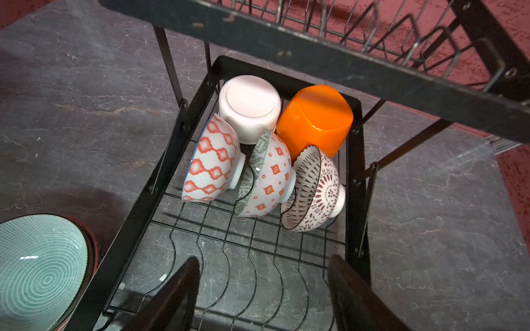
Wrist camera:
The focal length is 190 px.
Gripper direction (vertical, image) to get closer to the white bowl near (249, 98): up.
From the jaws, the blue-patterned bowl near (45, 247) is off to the left as seen in the photo.
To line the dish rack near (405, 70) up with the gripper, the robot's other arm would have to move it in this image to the left.
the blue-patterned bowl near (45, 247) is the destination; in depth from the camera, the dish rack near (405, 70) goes farther
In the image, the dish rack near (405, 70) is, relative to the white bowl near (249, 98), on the right.
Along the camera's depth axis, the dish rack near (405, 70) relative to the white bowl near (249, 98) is closer.
